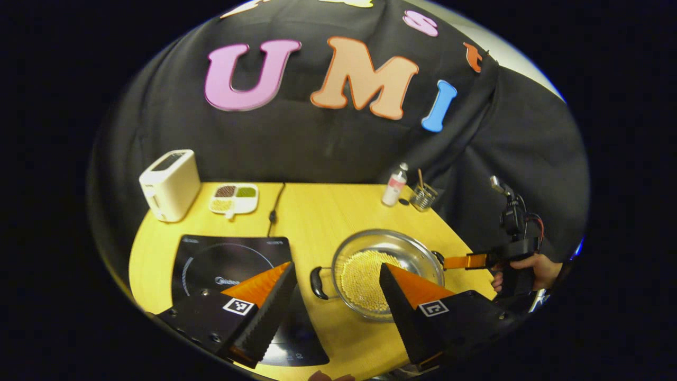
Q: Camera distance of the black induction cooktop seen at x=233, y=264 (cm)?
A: The camera is 23.1 cm from the black induction cooktop seen at x=233, y=264.
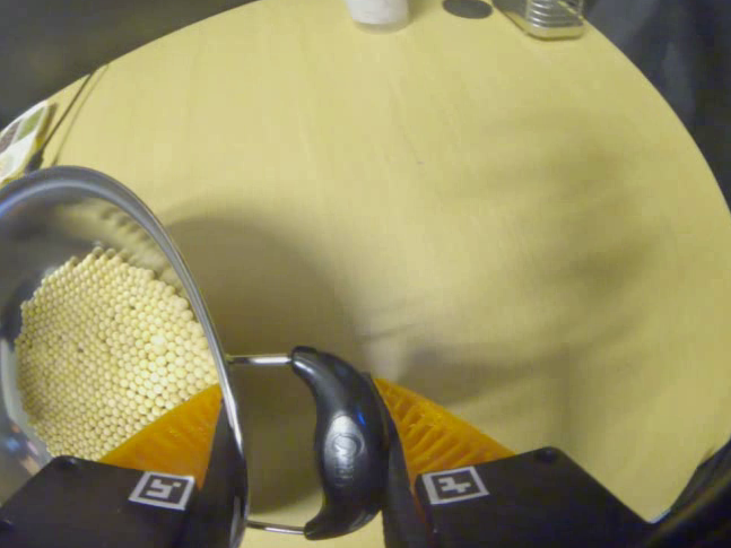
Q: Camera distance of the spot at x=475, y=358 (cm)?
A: The camera is 20.9 cm from the spot at x=475, y=358.
